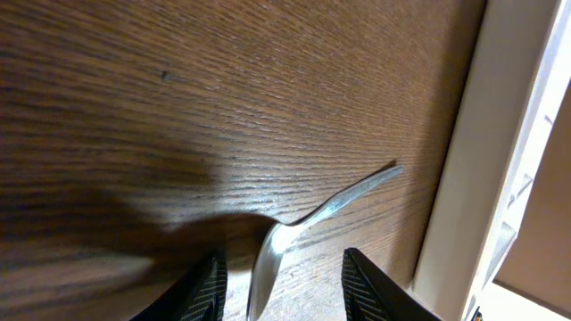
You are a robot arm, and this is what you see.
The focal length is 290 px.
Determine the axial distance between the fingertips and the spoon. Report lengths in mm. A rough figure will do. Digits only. 22
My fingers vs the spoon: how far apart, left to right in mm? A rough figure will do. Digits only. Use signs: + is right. -1
